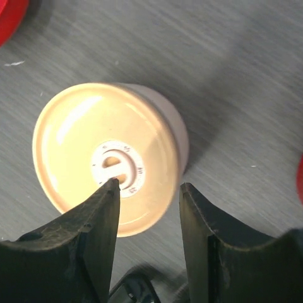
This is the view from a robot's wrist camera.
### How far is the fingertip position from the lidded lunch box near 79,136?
about 7.8 centimeters

